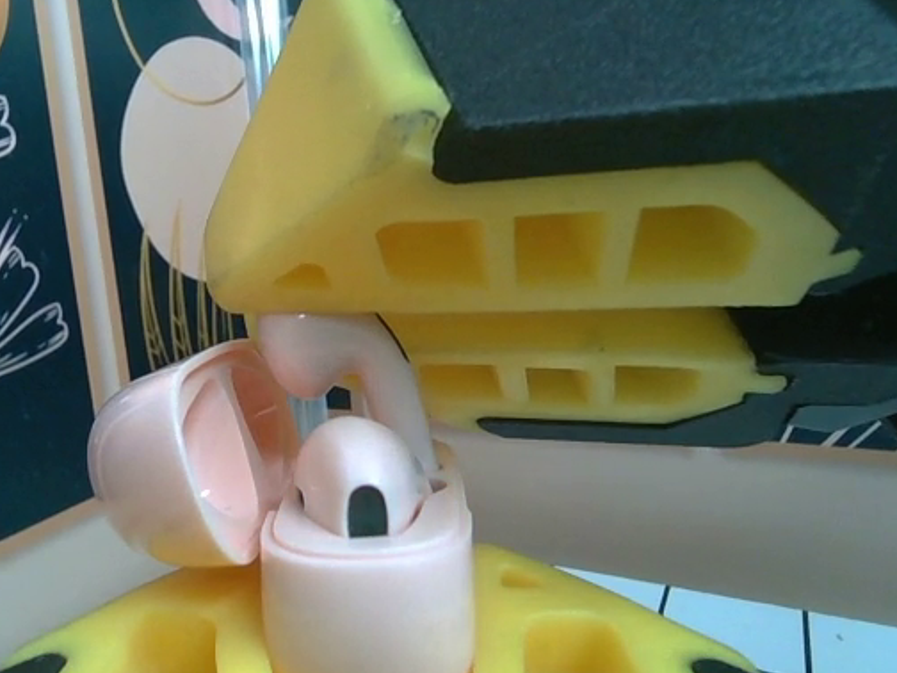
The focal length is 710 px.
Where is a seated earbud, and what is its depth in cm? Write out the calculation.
Pixel: (363, 488)
Endpoints: (301, 449), (417, 511)
Size in the image = sqrt((417 - 301)**2 + (511 - 449)**2) = 132 px
Real size ~ 1.3 cm
Distance = focal length * real size / size in the image = 710 * 1.3 / 132 = 7.0 cm
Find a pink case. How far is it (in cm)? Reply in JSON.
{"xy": [363, 622], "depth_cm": 6.1}
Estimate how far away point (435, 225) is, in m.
0.073
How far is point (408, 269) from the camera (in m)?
0.072
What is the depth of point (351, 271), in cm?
7.1
